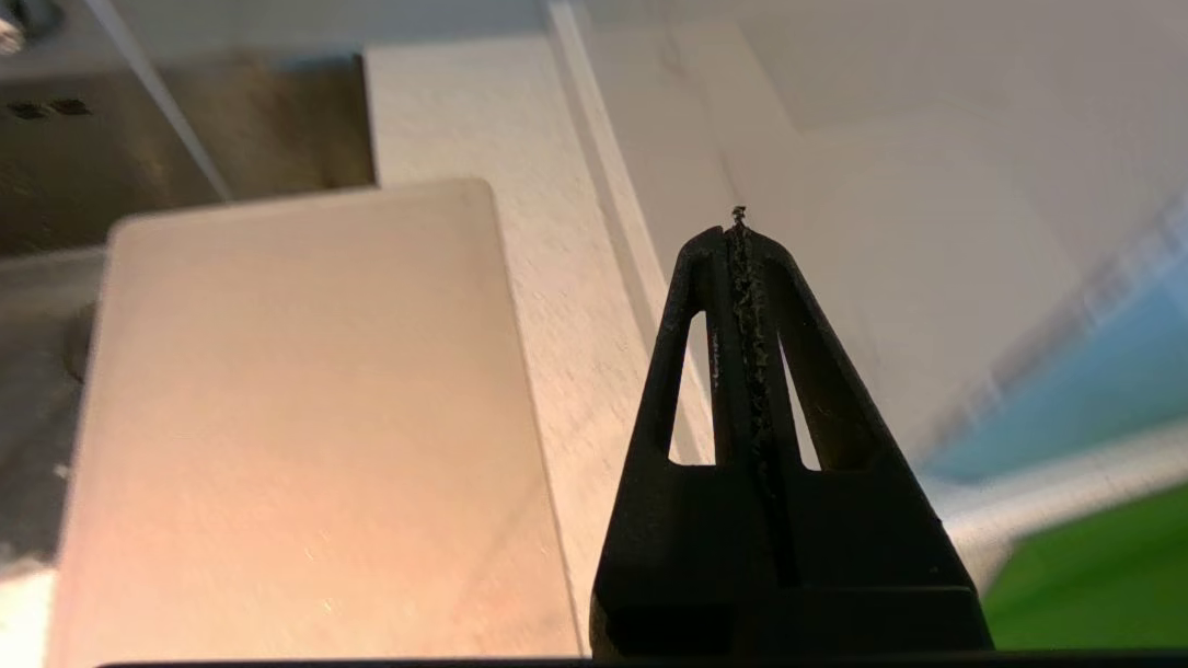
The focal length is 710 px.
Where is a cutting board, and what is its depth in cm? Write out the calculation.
Location: (304, 406)
Endpoints: (80, 428), (533, 416)
Apparent size = sqrt((533 - 80)^2 + (428 - 416)^2) = 453 px
True size: about 24.6 cm
Distance from the camera = focal length * true size / apparent size = 710 * 24.6 / 453 = 38.6 cm
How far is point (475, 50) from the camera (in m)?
0.637
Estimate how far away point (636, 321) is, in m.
0.497
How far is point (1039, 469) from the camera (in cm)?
43.8
